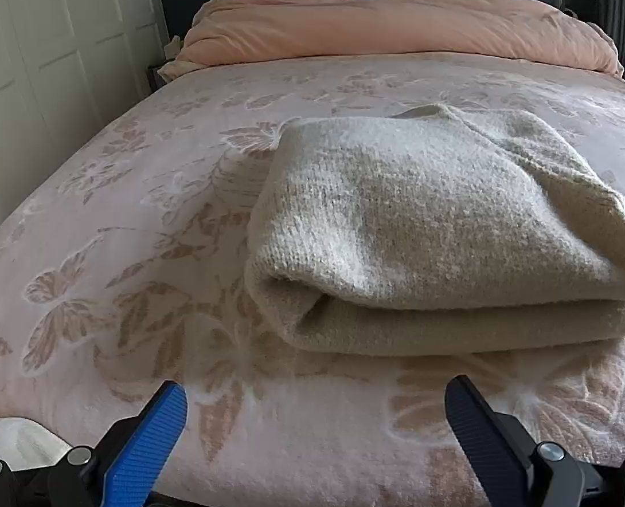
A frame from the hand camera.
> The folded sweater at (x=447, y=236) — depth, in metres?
From where the picture was taken, the folded sweater at (x=447, y=236) is about 0.167 meters away.
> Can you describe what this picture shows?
A folded cream knit item lies on a bed with a pink patterned cover, with two gripper fingers in the foreground and peach bedding at the far end.
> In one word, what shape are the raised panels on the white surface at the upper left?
Rectangular
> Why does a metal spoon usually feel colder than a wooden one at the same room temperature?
Metal conducts heat away from your hand faster than wood does.
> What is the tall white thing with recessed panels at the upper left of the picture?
A paneled door
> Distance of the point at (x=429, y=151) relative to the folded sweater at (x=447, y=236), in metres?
The vector from the folded sweater at (x=447, y=236) to the point at (x=429, y=151) has a length of 0.079 meters.
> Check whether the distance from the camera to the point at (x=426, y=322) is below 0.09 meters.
no
